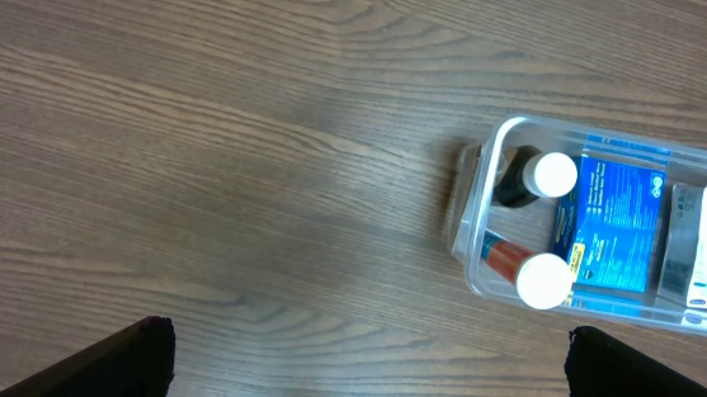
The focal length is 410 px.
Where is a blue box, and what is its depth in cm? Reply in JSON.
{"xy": [609, 208], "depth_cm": 35.5}
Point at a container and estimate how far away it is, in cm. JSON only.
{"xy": [700, 168], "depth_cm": 32.0}
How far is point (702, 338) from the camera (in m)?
0.410
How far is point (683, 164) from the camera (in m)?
0.321
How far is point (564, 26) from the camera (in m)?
0.382
